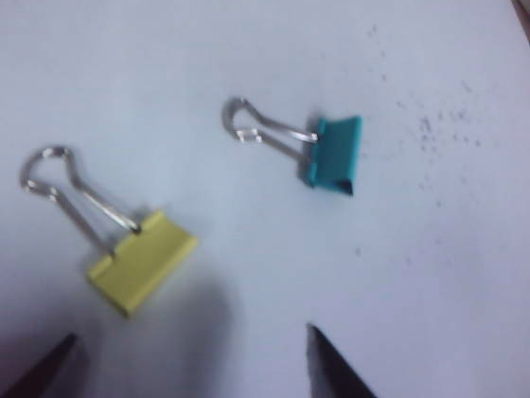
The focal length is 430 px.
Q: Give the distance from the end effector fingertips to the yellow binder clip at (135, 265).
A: Roughly 0.027 m
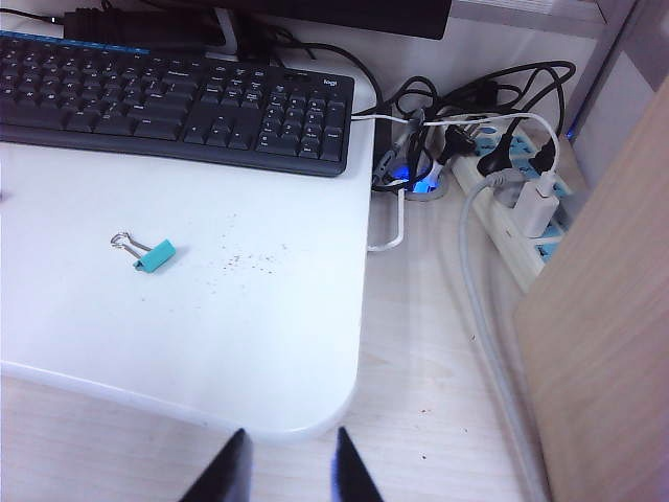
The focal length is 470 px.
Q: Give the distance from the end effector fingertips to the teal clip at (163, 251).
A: Roughly 0.273 m
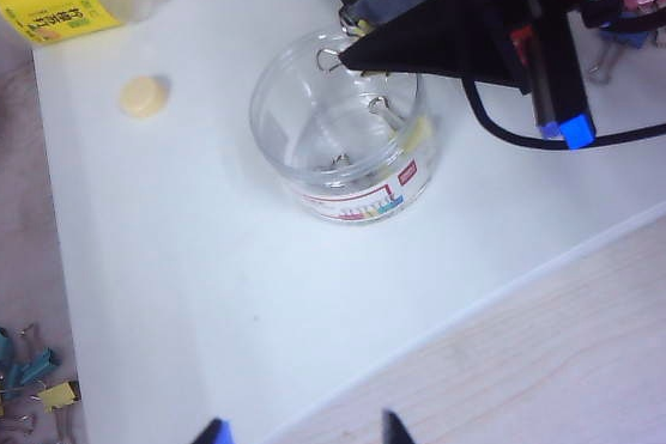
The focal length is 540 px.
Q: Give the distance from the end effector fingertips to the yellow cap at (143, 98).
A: Roughly 0.378 m
